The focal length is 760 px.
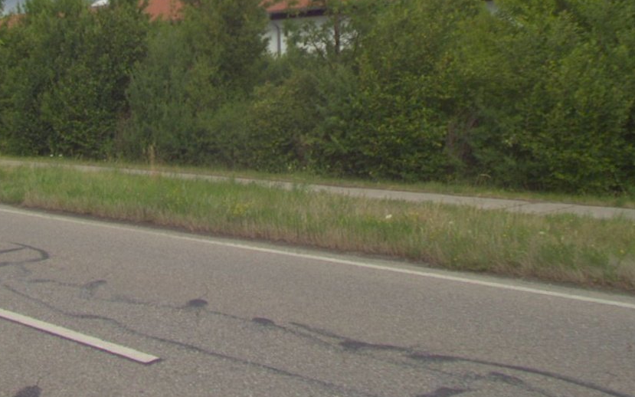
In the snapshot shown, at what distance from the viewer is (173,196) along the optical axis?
444 inches

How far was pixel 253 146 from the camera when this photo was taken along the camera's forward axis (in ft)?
60.0

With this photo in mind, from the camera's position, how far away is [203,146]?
19324mm

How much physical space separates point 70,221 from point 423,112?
841 centimetres

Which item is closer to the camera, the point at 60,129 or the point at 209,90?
the point at 209,90

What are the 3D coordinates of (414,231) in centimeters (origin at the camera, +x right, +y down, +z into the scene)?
(100, 32, 870)

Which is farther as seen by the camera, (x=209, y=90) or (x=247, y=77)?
(x=247, y=77)

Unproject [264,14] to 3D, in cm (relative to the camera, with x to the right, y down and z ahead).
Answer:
(-155, -531, 2263)

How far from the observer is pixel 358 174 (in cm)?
1745

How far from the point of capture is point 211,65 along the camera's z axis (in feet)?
65.6

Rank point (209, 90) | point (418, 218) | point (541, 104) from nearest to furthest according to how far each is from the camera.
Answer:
point (418, 218) → point (541, 104) → point (209, 90)

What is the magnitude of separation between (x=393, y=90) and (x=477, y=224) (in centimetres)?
686

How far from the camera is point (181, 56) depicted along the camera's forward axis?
20661mm

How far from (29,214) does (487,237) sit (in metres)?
6.59

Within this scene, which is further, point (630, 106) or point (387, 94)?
point (387, 94)

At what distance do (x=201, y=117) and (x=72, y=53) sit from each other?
18.5ft

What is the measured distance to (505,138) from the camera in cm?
1544

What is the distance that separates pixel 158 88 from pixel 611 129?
1111 cm

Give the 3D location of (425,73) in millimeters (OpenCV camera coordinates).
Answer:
(2191, -2564, 16560)

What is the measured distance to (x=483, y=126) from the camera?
17.2 m

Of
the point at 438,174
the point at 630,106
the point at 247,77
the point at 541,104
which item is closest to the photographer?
the point at 630,106

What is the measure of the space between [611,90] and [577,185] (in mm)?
1731

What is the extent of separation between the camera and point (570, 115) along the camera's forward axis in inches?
592
